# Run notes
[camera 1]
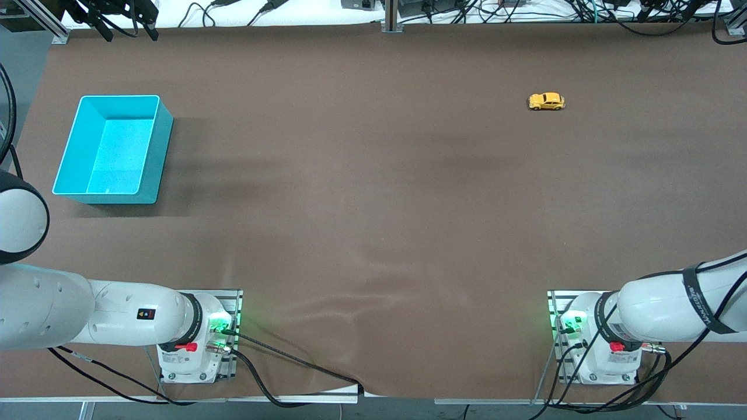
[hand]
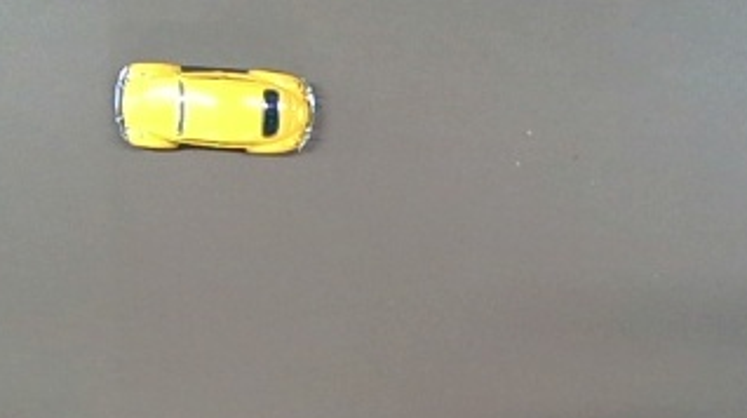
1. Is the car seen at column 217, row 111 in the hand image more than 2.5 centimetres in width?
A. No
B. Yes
B.
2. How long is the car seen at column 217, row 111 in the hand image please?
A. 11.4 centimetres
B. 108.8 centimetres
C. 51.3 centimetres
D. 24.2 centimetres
A.
